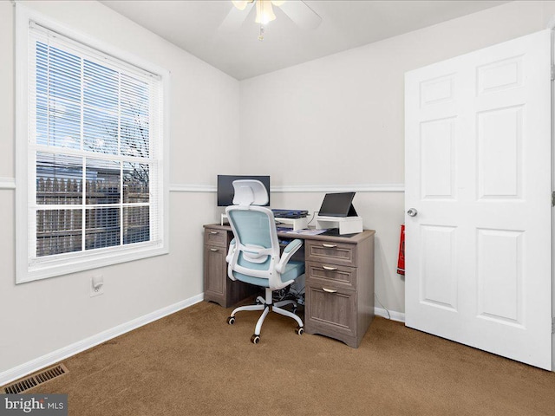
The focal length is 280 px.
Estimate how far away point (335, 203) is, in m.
2.512
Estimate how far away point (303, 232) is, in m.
2.495
